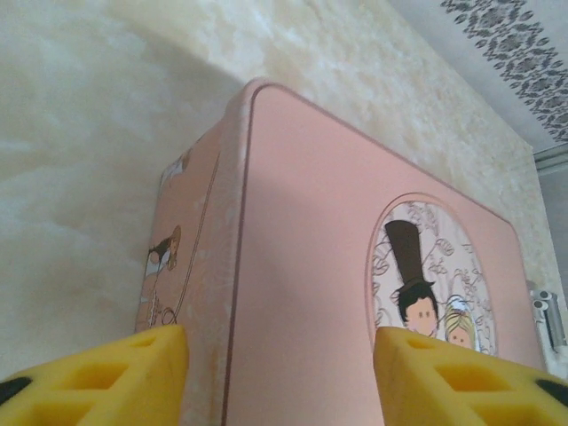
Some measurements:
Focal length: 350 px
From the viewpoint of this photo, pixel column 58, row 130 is 0.16 m away.
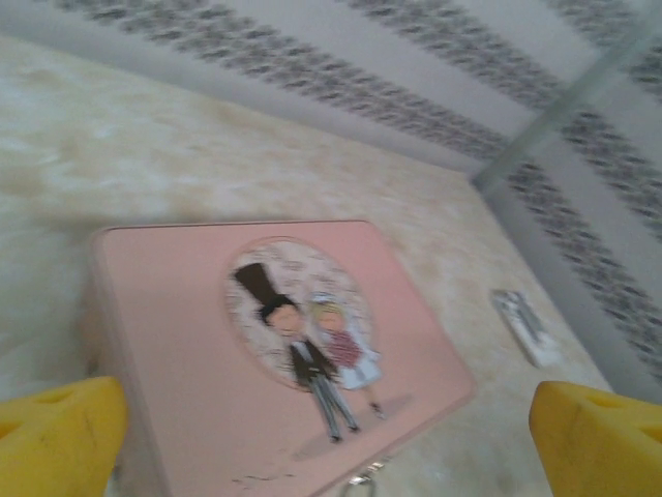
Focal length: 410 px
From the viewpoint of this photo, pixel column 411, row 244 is 0.57 m away.
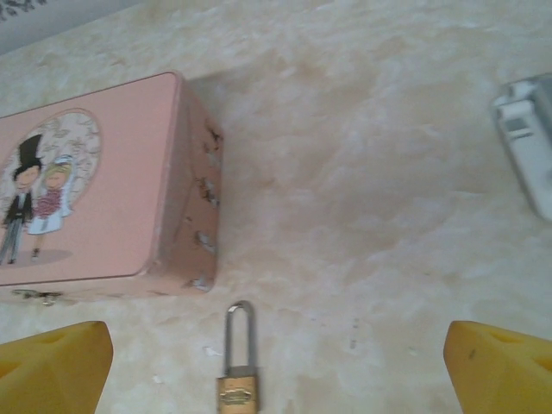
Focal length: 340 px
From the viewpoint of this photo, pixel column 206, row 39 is 0.42 m away.
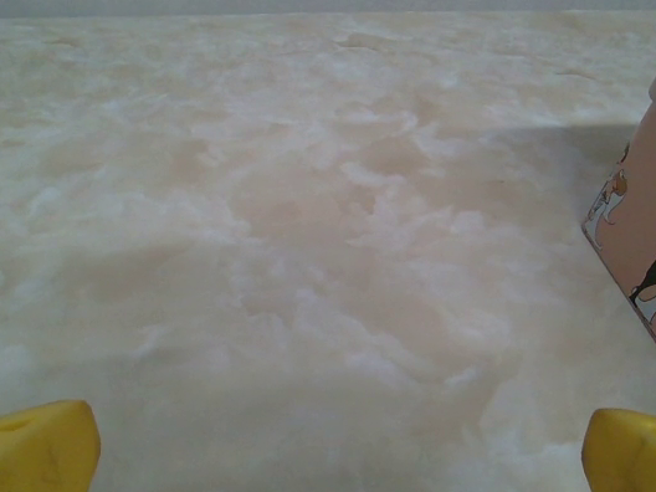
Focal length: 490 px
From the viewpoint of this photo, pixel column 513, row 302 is 0.20 m away.
